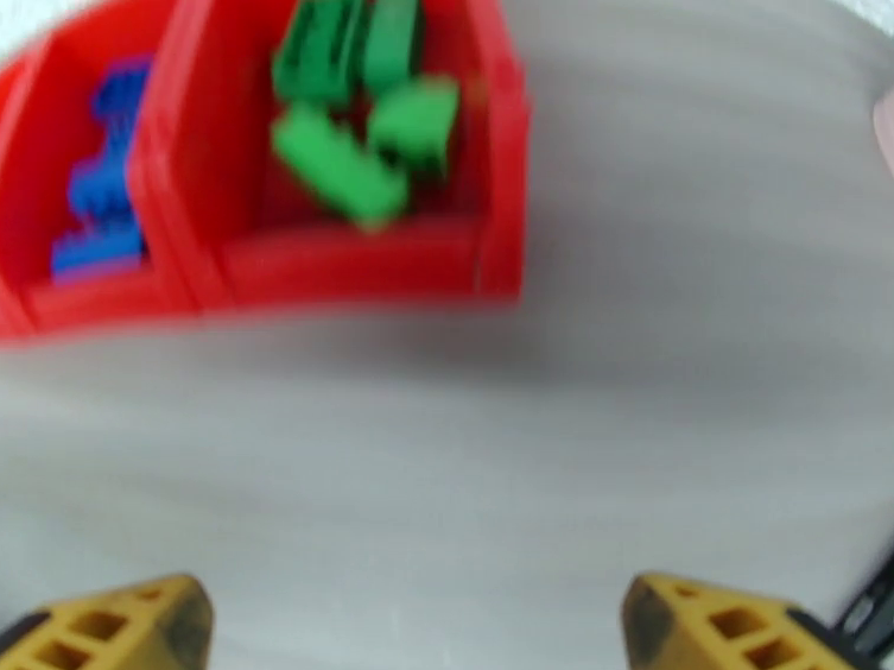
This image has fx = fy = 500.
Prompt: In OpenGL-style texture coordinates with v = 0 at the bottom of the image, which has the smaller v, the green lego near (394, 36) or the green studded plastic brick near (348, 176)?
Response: the green studded plastic brick

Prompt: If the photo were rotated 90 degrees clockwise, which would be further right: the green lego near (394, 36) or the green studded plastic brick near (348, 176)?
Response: the green lego

